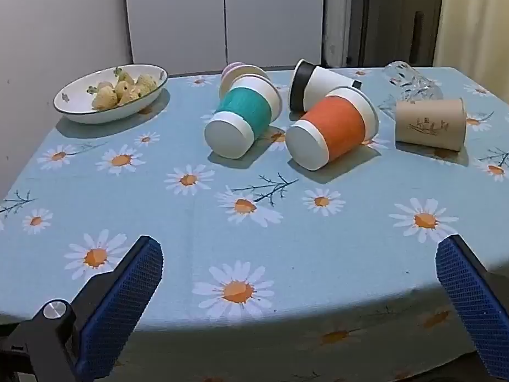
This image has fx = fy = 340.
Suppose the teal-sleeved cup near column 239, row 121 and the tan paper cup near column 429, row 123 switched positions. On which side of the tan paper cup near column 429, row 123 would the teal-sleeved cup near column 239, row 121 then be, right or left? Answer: Right
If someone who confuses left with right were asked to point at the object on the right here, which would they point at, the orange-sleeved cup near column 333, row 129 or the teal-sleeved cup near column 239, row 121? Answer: The teal-sleeved cup
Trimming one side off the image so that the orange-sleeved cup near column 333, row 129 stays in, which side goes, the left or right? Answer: Left
